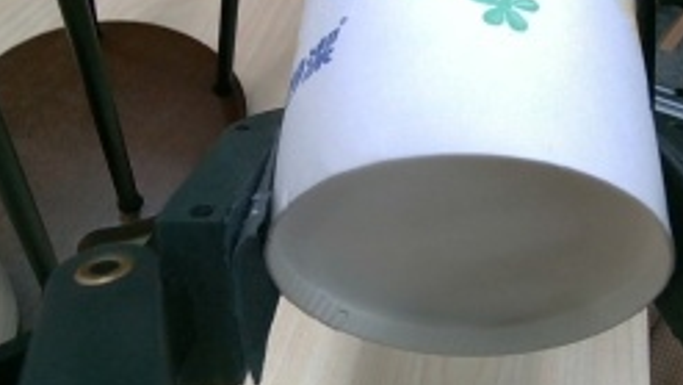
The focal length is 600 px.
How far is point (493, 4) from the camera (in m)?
0.067
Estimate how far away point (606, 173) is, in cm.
6.1
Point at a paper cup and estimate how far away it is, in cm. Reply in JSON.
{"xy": [468, 239], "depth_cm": 6.9}
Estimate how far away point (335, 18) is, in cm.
7.5
